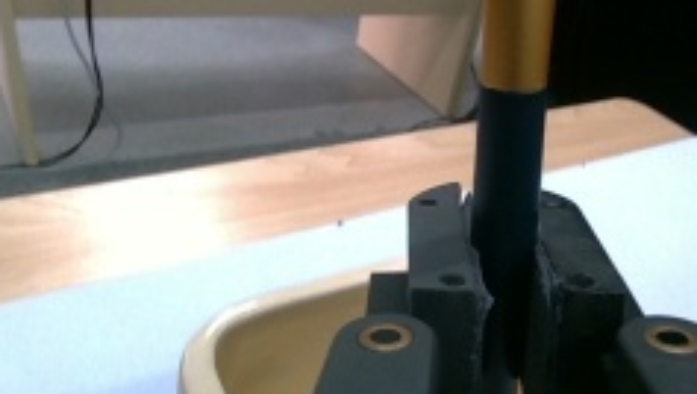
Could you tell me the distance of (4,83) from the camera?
5.292 feet

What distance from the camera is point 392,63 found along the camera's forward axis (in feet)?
7.393

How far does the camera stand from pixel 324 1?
65.25 inches

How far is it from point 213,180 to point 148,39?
6.475 ft

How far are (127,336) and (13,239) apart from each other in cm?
10.6

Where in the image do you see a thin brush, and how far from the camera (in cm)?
[507,204], 8.7 cm

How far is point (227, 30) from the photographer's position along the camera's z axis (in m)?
2.375

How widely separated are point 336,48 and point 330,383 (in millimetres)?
2382

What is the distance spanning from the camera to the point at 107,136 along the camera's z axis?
1713 mm

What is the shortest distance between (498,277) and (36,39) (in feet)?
7.458

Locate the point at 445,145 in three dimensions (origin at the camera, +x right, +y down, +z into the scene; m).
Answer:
(0.074, -0.039, 0.480)

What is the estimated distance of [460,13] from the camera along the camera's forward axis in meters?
1.865

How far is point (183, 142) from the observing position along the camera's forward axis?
5.685ft

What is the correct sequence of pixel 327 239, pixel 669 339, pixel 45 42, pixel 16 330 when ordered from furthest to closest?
pixel 45 42 > pixel 327 239 > pixel 16 330 > pixel 669 339

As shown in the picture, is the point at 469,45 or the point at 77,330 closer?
the point at 77,330

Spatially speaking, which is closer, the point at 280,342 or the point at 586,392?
the point at 586,392

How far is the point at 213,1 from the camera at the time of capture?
1526mm

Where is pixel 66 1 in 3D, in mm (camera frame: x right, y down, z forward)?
(-565, -394, 1389)
